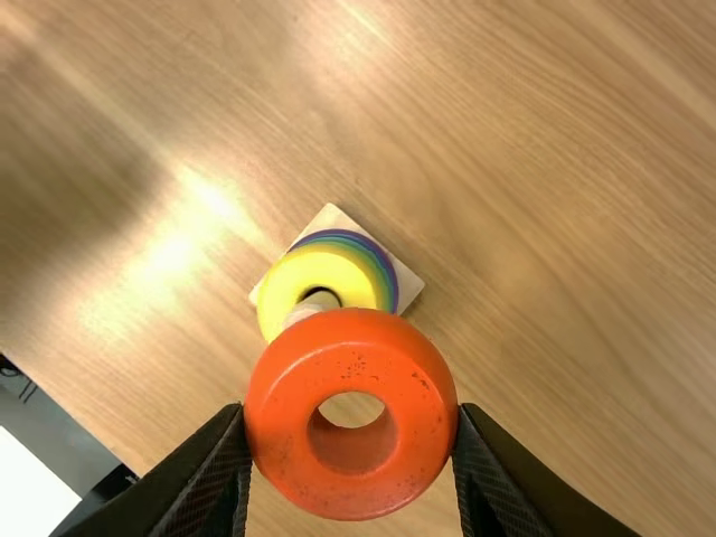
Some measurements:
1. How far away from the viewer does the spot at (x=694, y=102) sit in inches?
The estimated depth of the spot at (x=694, y=102) from the camera is 11.9 in.
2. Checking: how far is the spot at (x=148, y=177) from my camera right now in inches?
The scene depth at the spot at (x=148, y=177) is 11.8 in.
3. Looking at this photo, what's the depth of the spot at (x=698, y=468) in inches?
Looking through the camera, the spot at (x=698, y=468) is about 12.1 in away.
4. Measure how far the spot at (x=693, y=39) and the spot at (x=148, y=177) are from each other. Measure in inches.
The distance separating the spot at (x=693, y=39) and the spot at (x=148, y=177) is roughly 15.5 in.
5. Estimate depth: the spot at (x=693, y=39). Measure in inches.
The spot at (x=693, y=39) is at a depth of 11.9 in.
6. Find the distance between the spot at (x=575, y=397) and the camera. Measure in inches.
Seen from the camera, the spot at (x=575, y=397) lies at a depth of 12.0 in.
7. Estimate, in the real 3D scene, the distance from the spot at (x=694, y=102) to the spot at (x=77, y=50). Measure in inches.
Going straight from the spot at (x=694, y=102) to the spot at (x=77, y=50) covers 17.1 in.
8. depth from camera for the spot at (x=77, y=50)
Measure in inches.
In this image, the depth of the spot at (x=77, y=50) is roughly 11.8 in.
